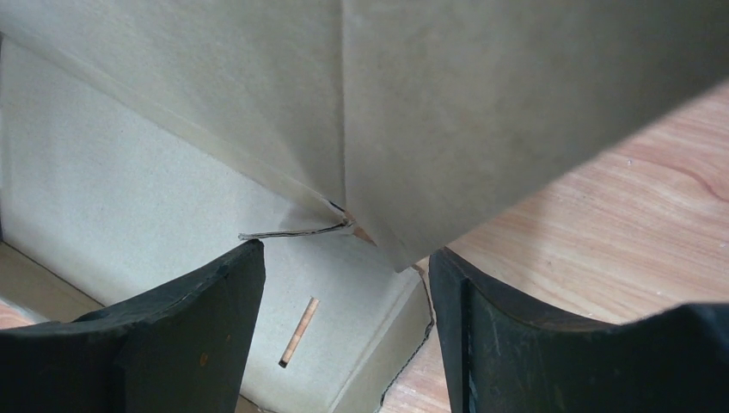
If I'm looking through this camera, how far away is the point at column 135, row 200?
18.7 cm
Which object lies further away from the lens, the point at column 110, row 20 or the point at column 277, row 339?
The point at column 277, row 339
How much deeper does the point at column 137, row 212 sit in the image than the point at column 448, row 208?
4.2 cm
Looking at this photo, what's the depth of the point at column 195, row 303?
8.8 cm
What's the camera's distance to the point at column 175, row 64?
15.7 cm
how far away is the point at column 195, row 303 from the point at column 175, row 64
11.5 cm
Estimate the true distance between the point at column 277, row 339 and the point at column 110, row 20.
16.6 cm
